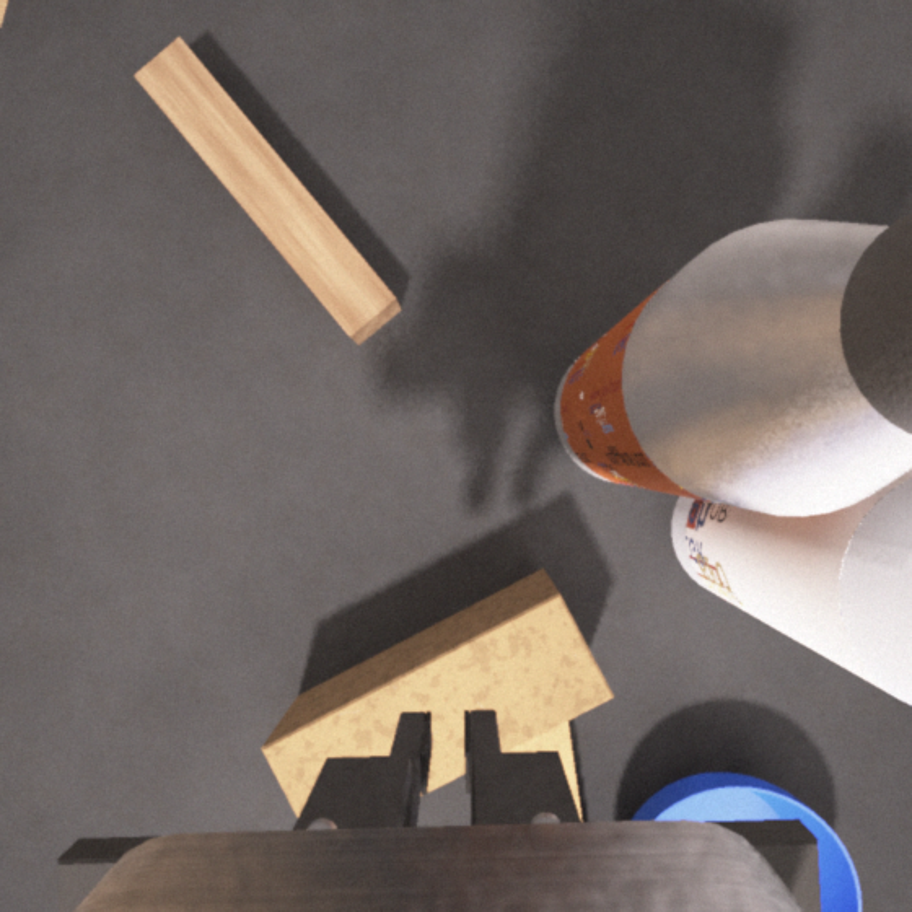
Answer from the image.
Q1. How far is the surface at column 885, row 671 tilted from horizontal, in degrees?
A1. 89°

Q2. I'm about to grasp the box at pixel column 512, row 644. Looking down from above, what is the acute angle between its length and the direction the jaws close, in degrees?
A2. 26°

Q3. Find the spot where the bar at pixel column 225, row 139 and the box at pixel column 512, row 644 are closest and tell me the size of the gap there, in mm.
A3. 109 mm

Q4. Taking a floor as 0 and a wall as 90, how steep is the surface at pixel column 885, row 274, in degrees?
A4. 90°

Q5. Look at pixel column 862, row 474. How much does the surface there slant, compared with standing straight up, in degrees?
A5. 24°

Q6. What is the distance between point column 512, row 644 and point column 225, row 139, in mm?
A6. 201 mm

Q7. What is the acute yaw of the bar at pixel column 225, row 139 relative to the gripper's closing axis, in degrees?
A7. 53°

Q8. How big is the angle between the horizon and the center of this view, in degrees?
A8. 89°

